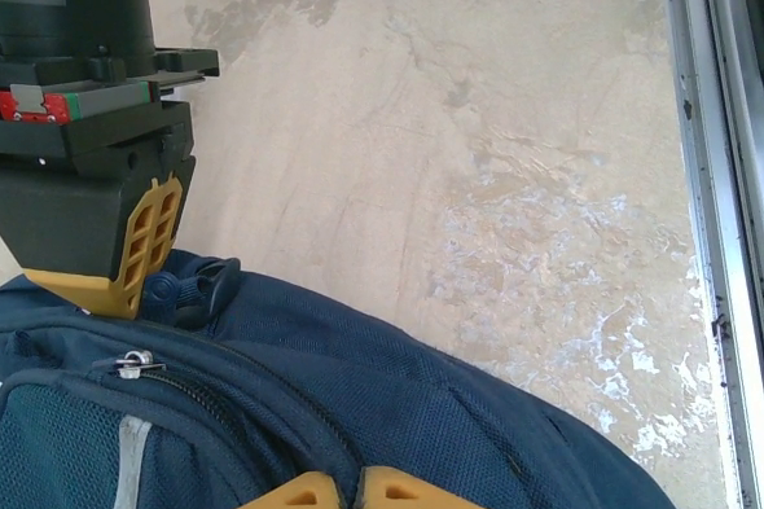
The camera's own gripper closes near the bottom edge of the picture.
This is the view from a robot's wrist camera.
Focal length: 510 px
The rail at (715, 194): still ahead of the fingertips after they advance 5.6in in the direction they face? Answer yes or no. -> Yes.
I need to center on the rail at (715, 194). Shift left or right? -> Right.
